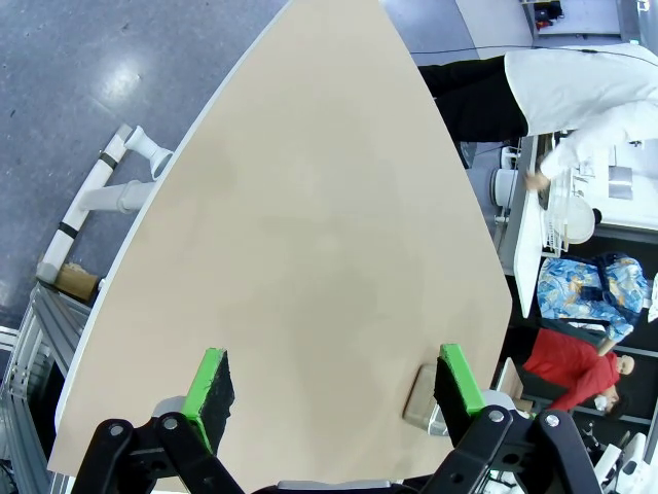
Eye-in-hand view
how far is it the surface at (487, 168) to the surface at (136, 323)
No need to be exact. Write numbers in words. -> Three hundred twenty-two centimetres
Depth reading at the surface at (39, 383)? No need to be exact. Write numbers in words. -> Sixty-three centimetres
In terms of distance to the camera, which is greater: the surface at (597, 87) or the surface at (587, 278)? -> The surface at (587, 278)
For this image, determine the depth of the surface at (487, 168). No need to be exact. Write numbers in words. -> Two hundred ninety-seven centimetres
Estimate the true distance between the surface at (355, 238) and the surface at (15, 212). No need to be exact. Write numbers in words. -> Eighty-nine centimetres
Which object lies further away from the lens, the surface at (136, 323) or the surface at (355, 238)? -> The surface at (355, 238)
